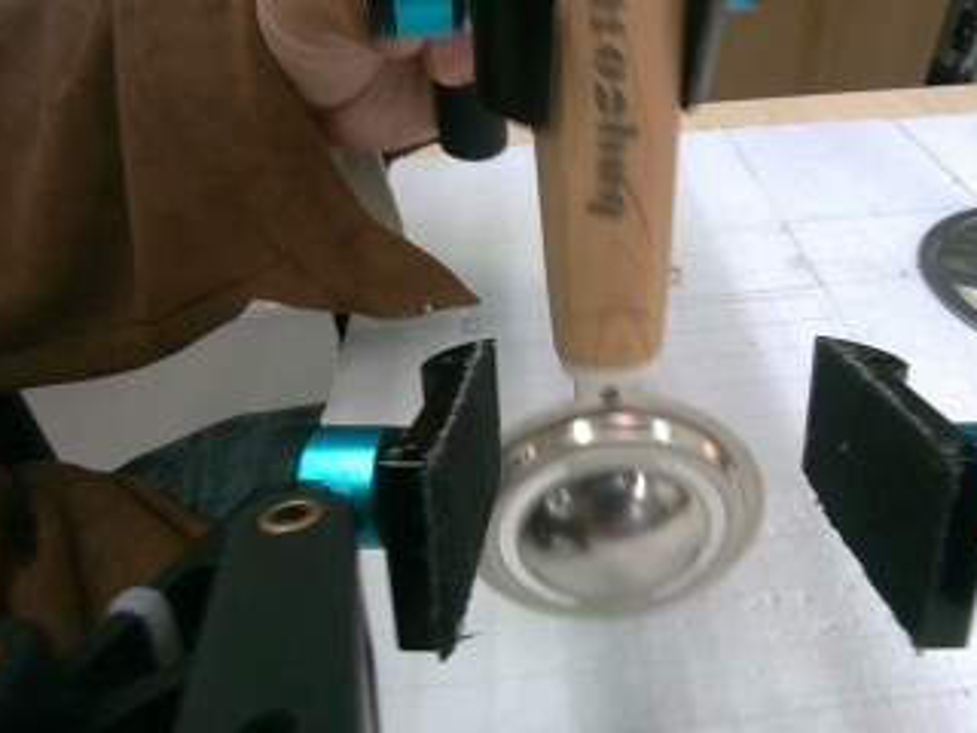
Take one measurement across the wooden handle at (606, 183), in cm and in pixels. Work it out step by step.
Actual size ≈ 2.2 cm
Opposite edges: (539, 180), (673, 187)
Size in pixels = √((673 − 539)² + (187 − 180)²) = 134 px
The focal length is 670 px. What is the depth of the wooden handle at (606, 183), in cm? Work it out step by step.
Depth = focal length × actual size ÷ size in pixels = 670 × 2.2 ÷ 134 = 11.0 cm
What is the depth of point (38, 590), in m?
0.278
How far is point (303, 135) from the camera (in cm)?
21.4
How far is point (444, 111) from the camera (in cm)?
21.3
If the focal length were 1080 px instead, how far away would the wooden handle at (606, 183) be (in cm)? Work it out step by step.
Depth = focal length × actual size ÷ size in pixels = 1080 × 2.2 ÷ 134 = 17.7 cm
